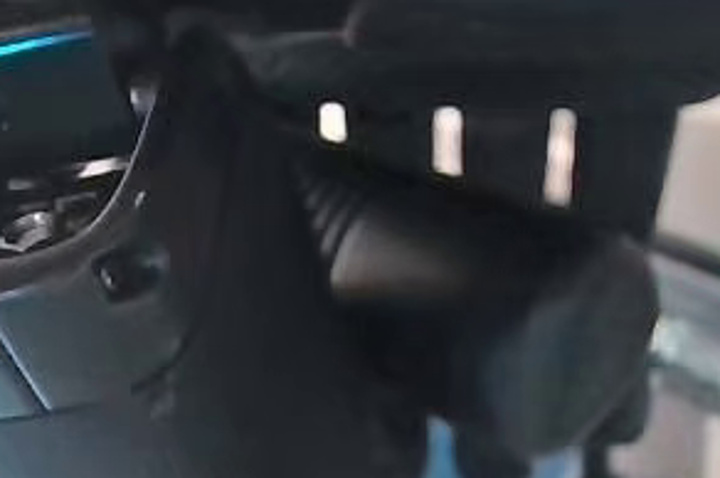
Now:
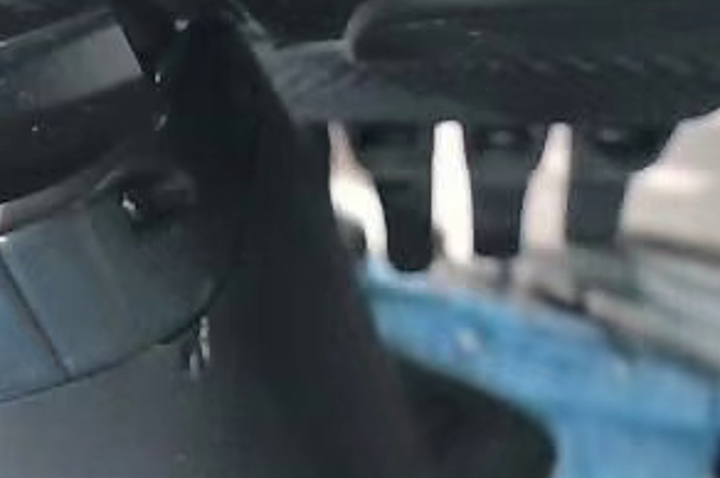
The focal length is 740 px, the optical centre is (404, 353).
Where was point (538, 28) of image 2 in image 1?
on the gripper
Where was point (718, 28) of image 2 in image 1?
on the gripper
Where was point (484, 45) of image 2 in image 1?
on the gripper
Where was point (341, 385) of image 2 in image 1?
on the gripper
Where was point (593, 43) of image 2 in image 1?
on the gripper
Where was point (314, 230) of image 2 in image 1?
on the gripper
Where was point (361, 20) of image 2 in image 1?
on the gripper
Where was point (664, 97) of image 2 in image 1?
on the gripper
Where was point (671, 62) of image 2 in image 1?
on the gripper
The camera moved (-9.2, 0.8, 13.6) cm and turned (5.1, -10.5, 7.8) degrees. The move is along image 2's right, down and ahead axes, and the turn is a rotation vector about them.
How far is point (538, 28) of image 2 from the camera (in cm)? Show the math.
Same point in image 1: it moves with the camera, so can't triangulate
Depth by eye ~ 6.1 cm
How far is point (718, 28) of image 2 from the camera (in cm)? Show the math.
Same point in image 1: it moves with the camera, so can't triangulate
Depth by eye ~ 6.1 cm
